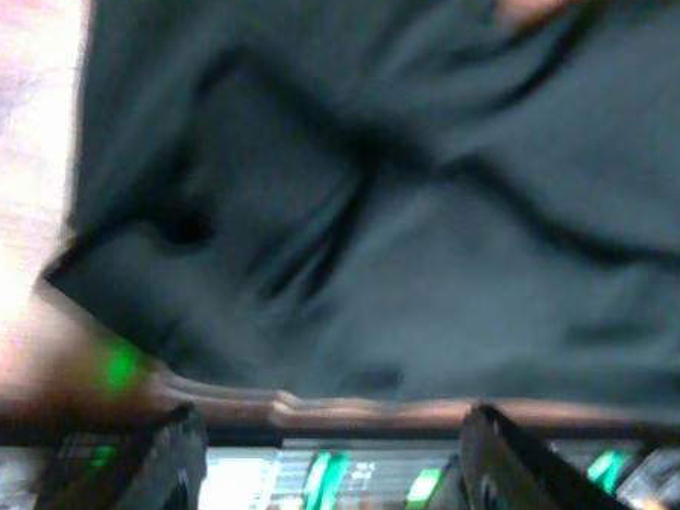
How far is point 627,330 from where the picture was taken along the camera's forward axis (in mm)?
314

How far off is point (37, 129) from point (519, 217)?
0.225 metres

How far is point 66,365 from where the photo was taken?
0.838 ft

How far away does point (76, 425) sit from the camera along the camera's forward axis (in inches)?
10.95

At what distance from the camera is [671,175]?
269 millimetres

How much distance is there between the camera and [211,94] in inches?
7.72

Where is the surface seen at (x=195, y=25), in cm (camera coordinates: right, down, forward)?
(-5.4, -8.5, 18.1)

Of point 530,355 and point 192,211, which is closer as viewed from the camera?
point 192,211

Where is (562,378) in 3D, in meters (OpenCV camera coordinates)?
(0.153, 0.085, 0.339)

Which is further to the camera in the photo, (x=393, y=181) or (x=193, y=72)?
(x=393, y=181)

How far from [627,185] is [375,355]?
167mm

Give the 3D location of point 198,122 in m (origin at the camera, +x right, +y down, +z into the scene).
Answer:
(-0.058, -0.054, 0.201)

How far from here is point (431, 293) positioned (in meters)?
0.266

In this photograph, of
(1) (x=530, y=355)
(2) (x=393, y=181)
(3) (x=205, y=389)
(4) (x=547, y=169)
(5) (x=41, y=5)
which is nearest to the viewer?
(5) (x=41, y=5)

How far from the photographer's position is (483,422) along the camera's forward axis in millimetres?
84

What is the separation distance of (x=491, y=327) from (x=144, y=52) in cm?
22.5

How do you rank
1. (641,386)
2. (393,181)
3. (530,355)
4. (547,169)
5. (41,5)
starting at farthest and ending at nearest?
(641,386) > (530,355) > (547,169) > (393,181) > (41,5)

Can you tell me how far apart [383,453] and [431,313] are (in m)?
0.114

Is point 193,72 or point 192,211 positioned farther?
point 192,211

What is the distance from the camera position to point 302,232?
0.759 ft

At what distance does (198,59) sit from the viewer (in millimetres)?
188

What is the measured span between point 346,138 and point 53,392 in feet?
0.678

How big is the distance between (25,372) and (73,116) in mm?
144
